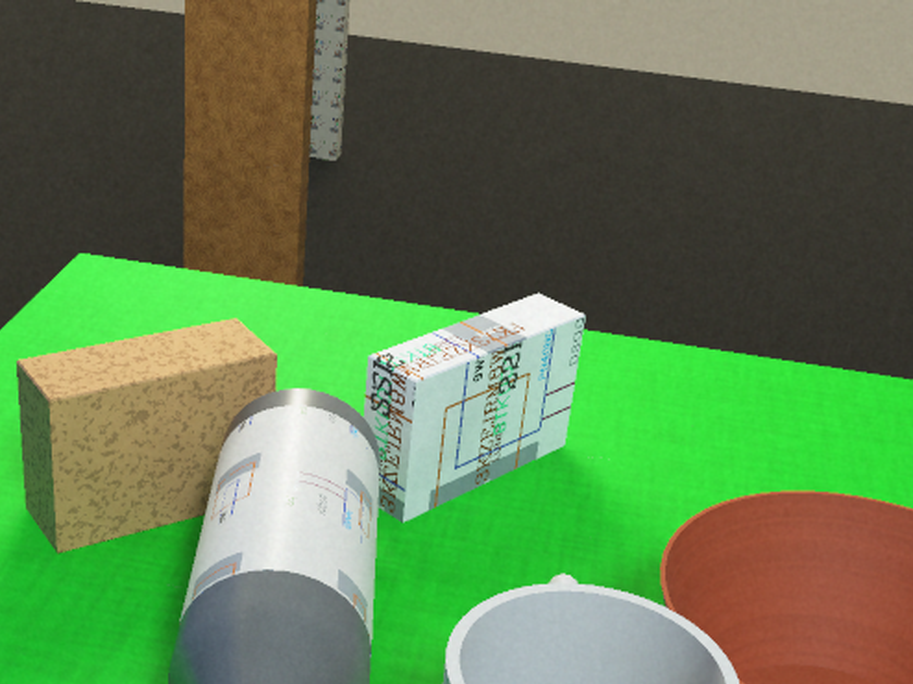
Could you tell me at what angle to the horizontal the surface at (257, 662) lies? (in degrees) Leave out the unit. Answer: 27
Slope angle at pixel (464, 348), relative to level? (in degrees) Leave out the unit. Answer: 0
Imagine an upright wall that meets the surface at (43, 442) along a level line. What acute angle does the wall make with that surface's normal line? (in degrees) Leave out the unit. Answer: 90
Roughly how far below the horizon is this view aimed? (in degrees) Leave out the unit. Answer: 26
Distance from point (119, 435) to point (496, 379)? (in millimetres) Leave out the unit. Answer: 172
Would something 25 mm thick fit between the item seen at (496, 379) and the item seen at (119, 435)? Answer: Yes
